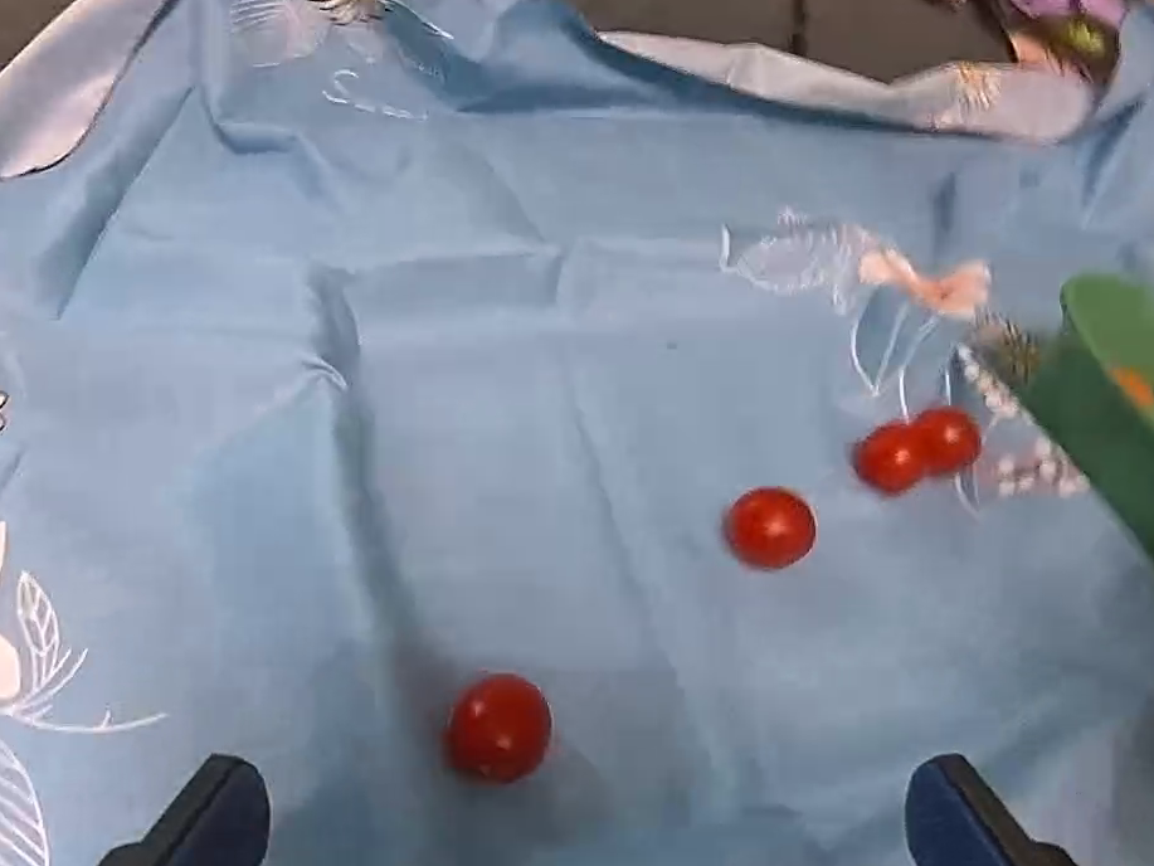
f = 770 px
The real-world width of the cherry tomato located at [502, 723] is close to 25 millimetres.
